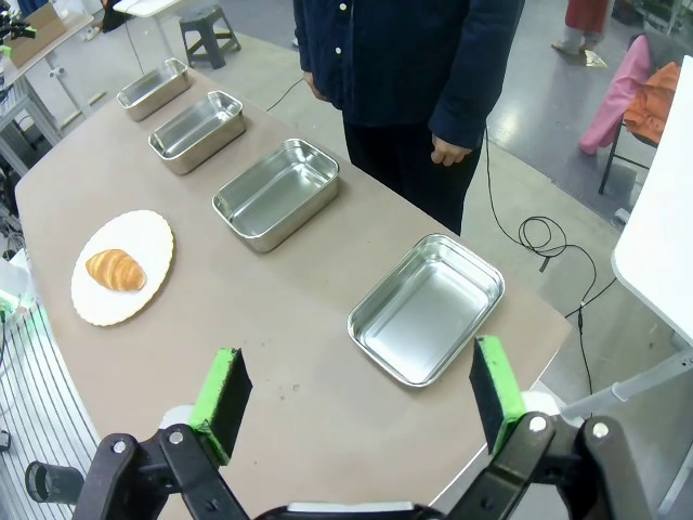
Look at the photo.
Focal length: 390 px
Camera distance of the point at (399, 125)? roughly 30.2 inches
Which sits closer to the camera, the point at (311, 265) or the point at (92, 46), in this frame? the point at (311, 265)
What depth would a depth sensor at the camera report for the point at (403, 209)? roughly 23.3 inches
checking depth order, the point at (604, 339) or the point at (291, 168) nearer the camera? the point at (291, 168)
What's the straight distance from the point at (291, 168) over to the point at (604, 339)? roughly 52.7 inches
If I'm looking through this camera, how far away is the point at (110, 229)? roughly 25.0 inches
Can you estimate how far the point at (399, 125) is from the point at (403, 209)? roughly 10.7 inches
